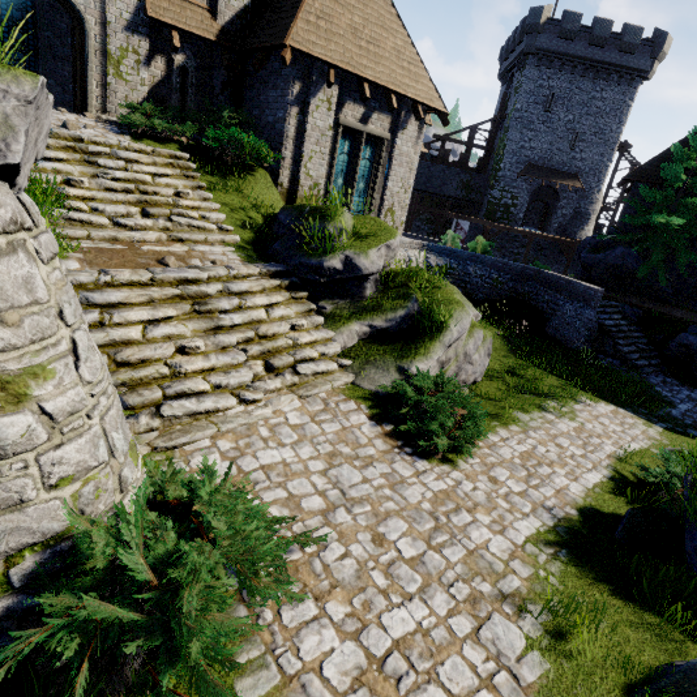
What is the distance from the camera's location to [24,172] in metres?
4.00

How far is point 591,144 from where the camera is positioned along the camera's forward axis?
3472 centimetres

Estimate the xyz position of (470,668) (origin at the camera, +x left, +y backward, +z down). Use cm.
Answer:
(-119, -415, 307)

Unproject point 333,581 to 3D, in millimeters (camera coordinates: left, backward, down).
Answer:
(145, -4720, 2510)

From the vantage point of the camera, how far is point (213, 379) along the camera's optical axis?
6.82 meters

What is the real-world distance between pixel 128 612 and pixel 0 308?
225 cm

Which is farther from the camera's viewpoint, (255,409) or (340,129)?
(340,129)

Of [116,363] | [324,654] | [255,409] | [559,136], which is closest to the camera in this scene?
[324,654]

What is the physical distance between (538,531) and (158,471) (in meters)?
5.28

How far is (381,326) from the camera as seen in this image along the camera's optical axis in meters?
9.42

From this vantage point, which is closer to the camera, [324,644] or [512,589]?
[324,644]

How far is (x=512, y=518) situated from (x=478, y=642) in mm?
2311

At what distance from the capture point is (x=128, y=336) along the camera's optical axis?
6.50m

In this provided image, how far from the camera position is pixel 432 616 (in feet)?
15.0

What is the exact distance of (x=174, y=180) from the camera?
10.1 m

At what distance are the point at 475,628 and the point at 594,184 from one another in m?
41.9

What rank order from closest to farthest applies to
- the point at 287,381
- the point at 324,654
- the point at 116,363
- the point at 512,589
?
the point at 324,654 → the point at 512,589 → the point at 116,363 → the point at 287,381

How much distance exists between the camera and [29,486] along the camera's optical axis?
3337 millimetres

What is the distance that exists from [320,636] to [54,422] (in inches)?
119

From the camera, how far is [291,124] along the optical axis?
12.5 metres

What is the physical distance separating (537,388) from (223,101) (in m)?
13.6

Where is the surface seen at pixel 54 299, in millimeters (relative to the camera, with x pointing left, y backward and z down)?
(2288, -3404, -397)

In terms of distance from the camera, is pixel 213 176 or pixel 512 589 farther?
pixel 213 176
